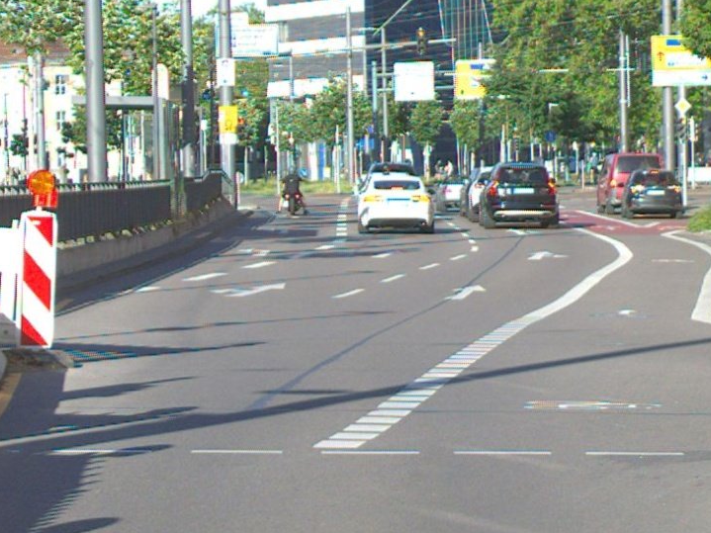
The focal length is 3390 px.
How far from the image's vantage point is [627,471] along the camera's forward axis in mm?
17263

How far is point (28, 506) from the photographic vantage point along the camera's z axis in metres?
15.4

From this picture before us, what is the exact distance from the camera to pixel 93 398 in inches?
894

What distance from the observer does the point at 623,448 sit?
61.6 ft

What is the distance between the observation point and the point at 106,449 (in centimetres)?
1845

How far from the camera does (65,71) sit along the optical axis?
176 ft

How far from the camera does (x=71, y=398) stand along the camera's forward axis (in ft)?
74.4

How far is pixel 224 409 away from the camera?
21.8 metres

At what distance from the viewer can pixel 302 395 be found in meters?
23.1
